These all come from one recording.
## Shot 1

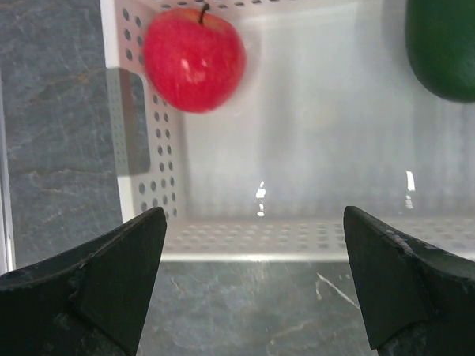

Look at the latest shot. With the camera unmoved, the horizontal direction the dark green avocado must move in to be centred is left.
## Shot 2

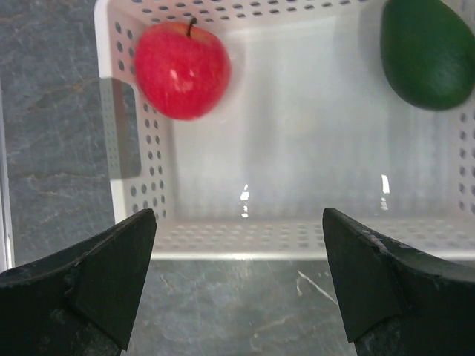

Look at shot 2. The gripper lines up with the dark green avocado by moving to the right.
